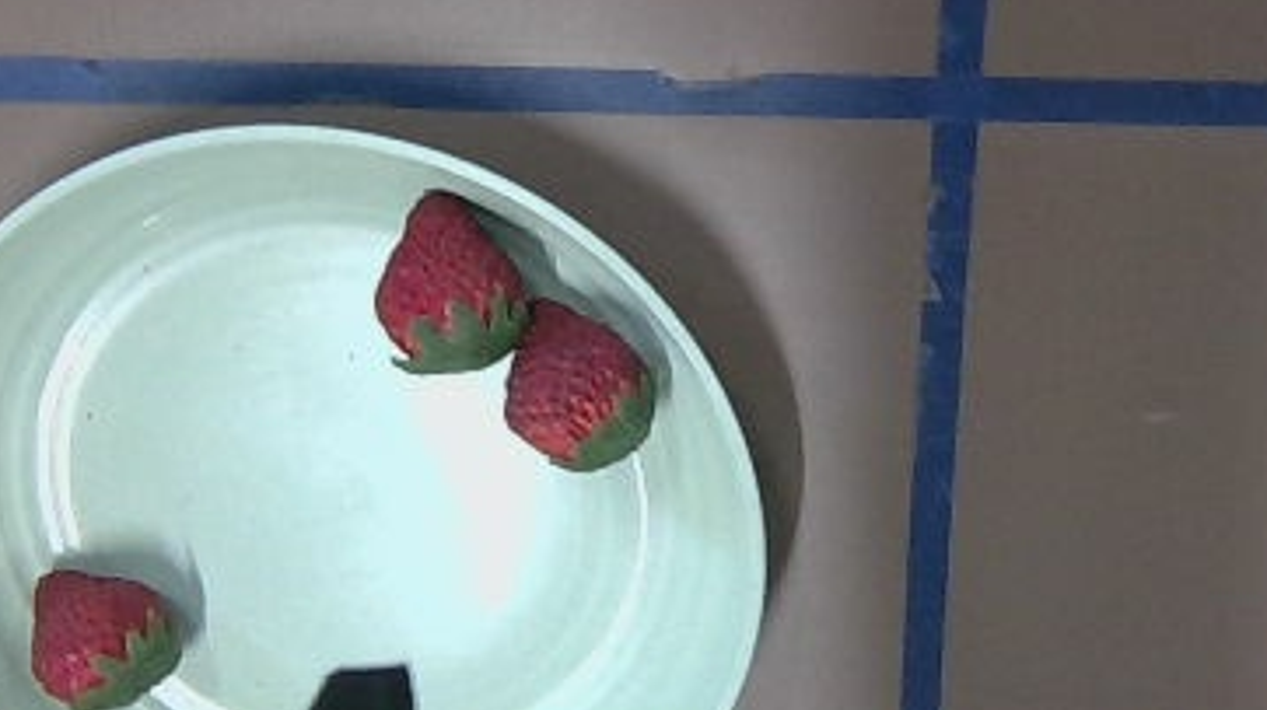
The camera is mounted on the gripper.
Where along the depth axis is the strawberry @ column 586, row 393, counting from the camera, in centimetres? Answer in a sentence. The estimated depth of the strawberry @ column 586, row 393 from the camera is 34.1 centimetres.
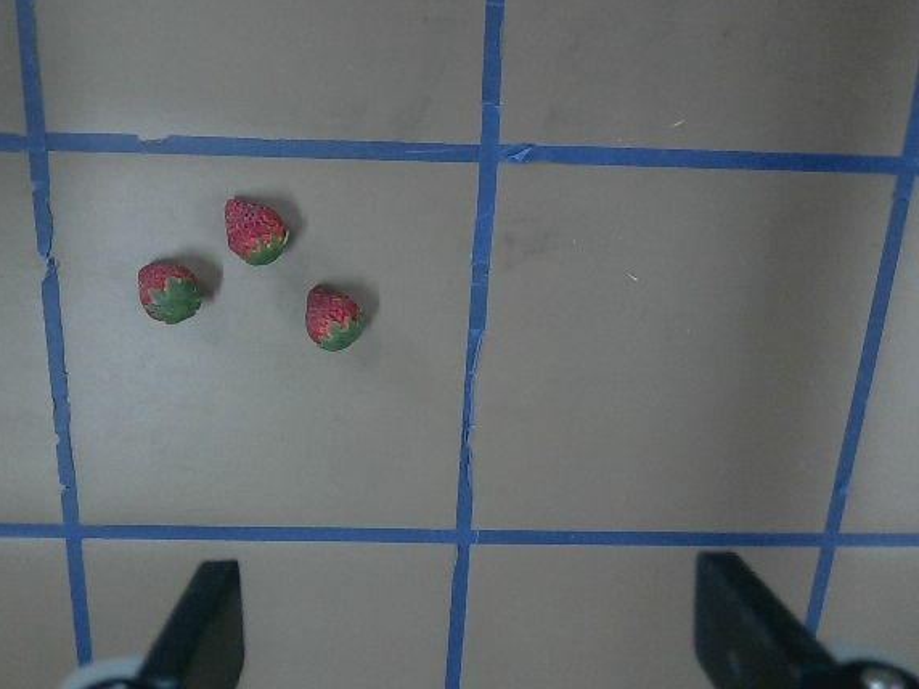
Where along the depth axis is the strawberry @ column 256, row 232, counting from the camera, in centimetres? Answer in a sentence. The estimated depth of the strawberry @ column 256, row 232 from the camera is 38.7 centimetres.
